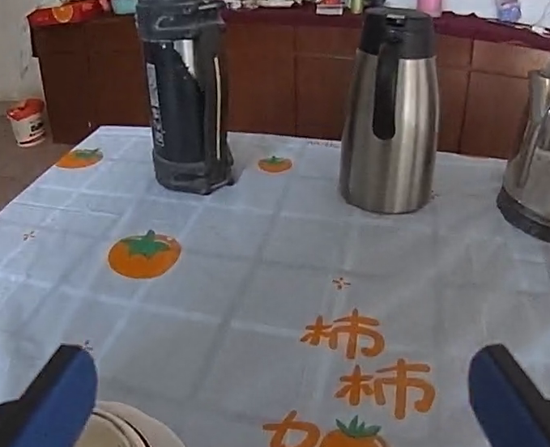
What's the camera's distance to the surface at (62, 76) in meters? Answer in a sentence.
I'd estimate 2.70 metres.
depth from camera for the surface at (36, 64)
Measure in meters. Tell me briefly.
Looks like 3.01 metres.
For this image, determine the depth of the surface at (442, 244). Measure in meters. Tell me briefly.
About 0.60 metres.
